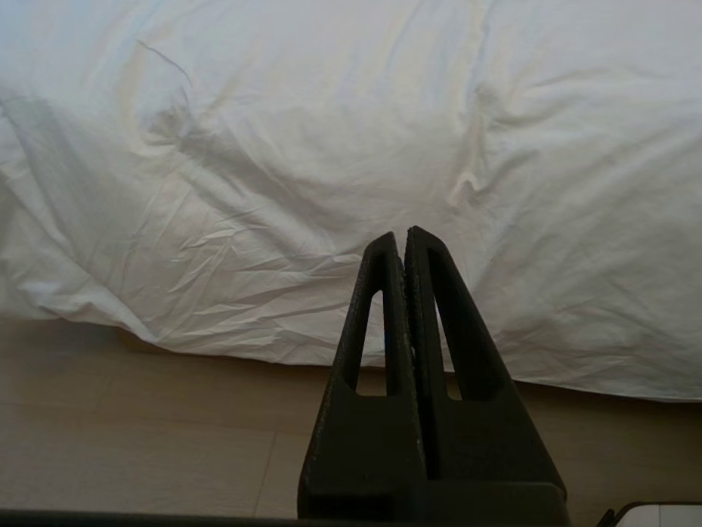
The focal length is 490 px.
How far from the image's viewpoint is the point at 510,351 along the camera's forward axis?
555 mm

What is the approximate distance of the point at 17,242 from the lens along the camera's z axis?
2.071 feet

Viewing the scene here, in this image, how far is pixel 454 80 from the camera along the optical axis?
0.47 metres

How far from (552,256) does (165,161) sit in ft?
1.33

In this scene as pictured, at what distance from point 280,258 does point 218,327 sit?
0.13 m

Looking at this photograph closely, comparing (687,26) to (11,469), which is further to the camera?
(11,469)

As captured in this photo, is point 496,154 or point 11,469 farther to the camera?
point 11,469

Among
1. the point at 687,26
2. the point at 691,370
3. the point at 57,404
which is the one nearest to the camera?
the point at 687,26

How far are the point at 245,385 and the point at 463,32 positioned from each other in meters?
0.67

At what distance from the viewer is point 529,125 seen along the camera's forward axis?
44.8 cm

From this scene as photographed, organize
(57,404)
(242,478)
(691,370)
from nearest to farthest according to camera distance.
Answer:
(691,370)
(242,478)
(57,404)

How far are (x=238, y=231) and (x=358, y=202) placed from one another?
142mm

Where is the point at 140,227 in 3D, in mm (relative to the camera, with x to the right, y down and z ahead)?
(-227, -39, 545)

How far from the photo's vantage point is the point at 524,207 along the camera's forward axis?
0.46m

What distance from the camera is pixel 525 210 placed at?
461 mm

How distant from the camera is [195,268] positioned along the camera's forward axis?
56.1cm

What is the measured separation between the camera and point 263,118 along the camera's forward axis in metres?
0.50

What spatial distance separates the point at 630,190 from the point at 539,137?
9.1 centimetres

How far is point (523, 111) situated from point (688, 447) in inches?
24.97

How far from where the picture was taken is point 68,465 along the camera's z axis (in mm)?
820

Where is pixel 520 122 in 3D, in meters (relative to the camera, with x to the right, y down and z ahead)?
(0.153, -0.127, 0.450)

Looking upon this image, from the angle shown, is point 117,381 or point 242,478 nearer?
point 242,478

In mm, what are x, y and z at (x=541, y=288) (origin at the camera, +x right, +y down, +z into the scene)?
(187, 25, 489)
